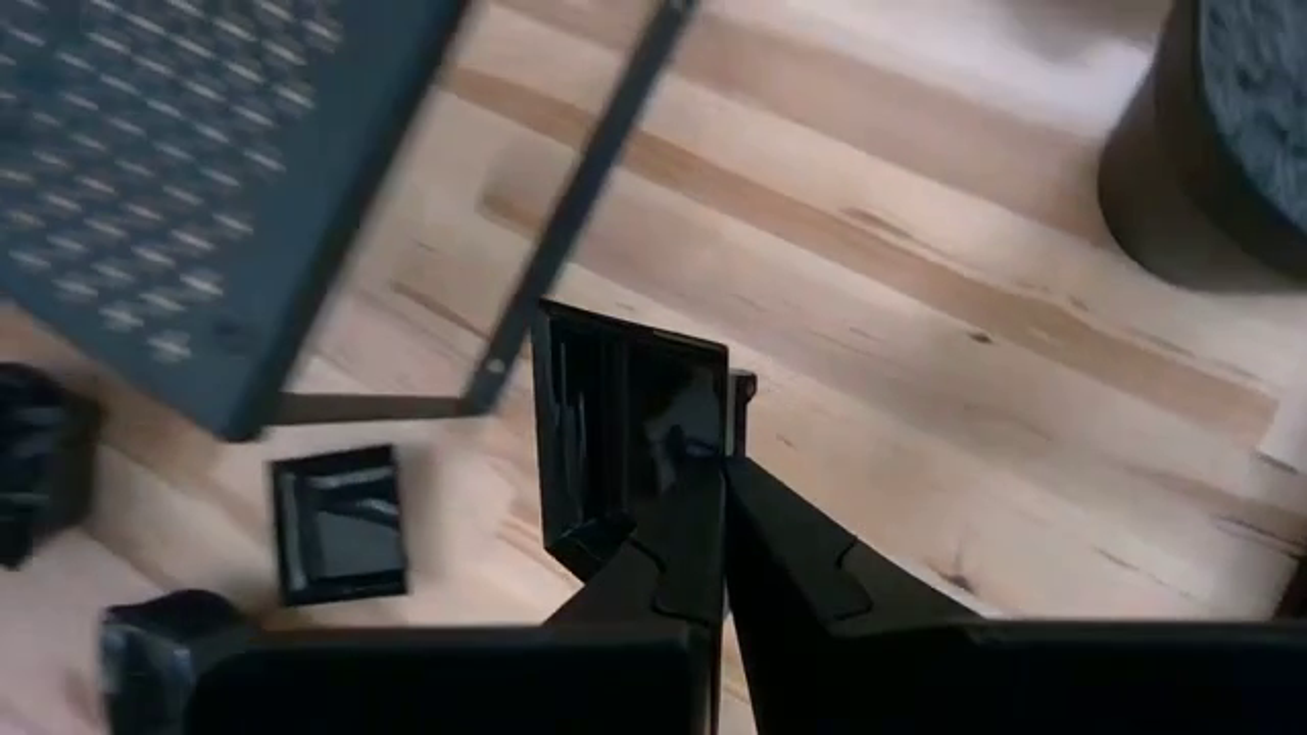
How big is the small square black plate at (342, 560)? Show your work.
Real span ≈ 6.3 cm
Edge pixels: (331, 455), (345, 599)
Span in the image = √((345 − 331)² + (599 − 455)²) = 145 px
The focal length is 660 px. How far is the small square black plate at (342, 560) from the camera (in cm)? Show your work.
Distance = focal length × real span / span in the image = 660 × 6.3 / 145 = 28.7 cm
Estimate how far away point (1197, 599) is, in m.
0.223
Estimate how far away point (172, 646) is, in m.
0.275
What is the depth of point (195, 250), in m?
0.149
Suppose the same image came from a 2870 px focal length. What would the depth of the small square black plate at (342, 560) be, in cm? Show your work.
Distance = focal length × real span / span in the image = 2870 × 6.3 / 145 = 124.7 cm
